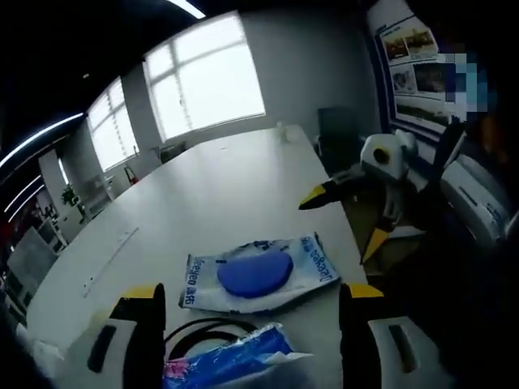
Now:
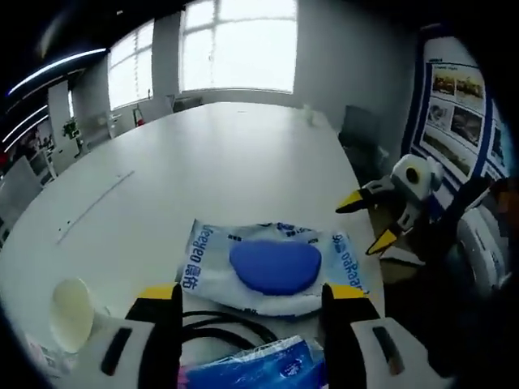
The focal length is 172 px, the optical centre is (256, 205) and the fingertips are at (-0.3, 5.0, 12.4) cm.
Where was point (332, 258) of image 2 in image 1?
[303, 257]
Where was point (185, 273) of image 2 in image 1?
[186, 294]
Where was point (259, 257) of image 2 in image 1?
[240, 271]
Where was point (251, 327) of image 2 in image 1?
[243, 326]
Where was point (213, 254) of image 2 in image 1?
[205, 277]
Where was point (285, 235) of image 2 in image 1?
[261, 249]
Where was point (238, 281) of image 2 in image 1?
[225, 292]
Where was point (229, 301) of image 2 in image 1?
[218, 307]
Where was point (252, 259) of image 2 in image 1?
[235, 274]
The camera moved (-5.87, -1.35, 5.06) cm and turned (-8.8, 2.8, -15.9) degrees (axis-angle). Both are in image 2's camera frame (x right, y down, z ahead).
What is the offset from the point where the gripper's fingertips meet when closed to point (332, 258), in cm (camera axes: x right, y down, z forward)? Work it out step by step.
Same point in image 1: (303, 257)
Lens distortion: too large to triangulate
Depth ≈ 19.5 cm
Right of the camera ≈ 9.7 cm
Down from the camera ≈ 6.6 cm
From the fingertips = (right, down, depth) - fingertips = (9.7, 6.6, 19.5) - (-0.3, 5.0, 12.4) = (10.0, 1.6, 7.1) cm
Is that point where the fingertips would close? no
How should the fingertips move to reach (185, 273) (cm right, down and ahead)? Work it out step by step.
Same point in image 1: (186, 294)
Lens distortion: too large to triangulate
Depth ≈ 16.5 cm
Right of the camera ≈ -7.7 cm
Down from the camera ≈ 7.3 cm
From the fingertips = (right, down, depth) - fingertips = (-7.7, 7.3, 16.5) - (-0.3, 5.0, 12.4) = (-7.4, 2.3, 4.1) cm
Is that point where the fingertips would close? no
